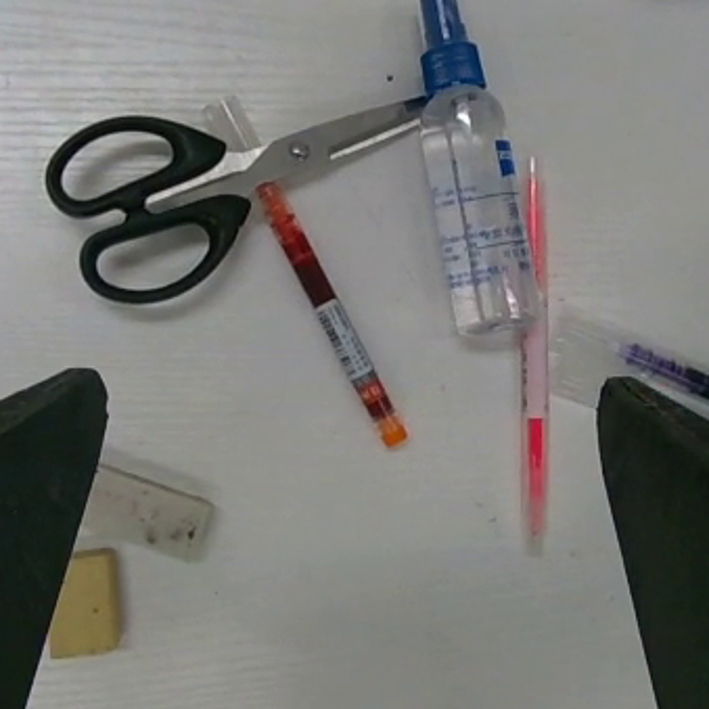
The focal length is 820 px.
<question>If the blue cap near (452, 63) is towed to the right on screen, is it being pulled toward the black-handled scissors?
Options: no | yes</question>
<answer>no</answer>
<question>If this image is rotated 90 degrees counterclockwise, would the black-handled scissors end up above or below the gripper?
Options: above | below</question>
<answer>below</answer>
